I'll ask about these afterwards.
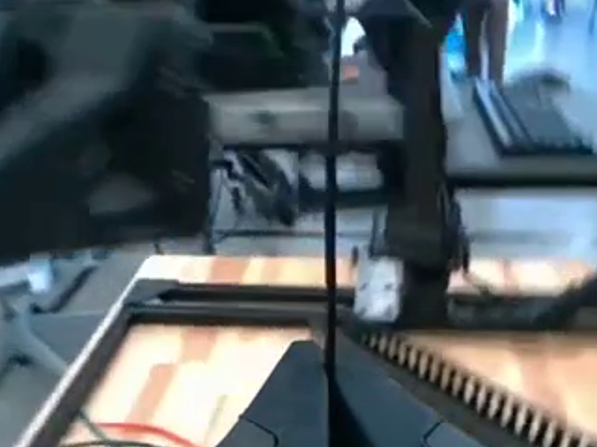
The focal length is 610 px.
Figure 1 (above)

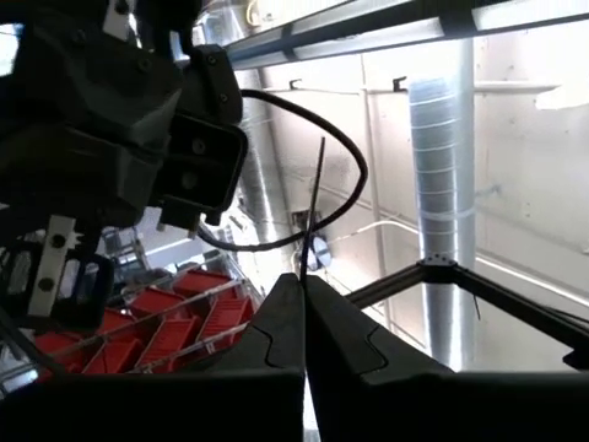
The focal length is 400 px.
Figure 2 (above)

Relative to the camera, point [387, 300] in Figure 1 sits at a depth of seventy-four centimetres.
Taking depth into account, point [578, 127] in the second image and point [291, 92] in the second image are two hundred sixty-eight centimetres apart.
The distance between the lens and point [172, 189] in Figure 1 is fifteen centimetres.
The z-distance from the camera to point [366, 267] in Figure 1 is eighty-two centimetres.
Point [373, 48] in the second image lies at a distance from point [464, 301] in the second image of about one hundred forty-five centimetres.
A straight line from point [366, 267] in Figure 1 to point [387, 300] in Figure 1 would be nine centimetres long.
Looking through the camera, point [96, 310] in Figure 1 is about two hundred sixteen centimetres away.
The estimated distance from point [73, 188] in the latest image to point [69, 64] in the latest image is five centimetres.
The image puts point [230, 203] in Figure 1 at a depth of two hundred ninety-one centimetres.
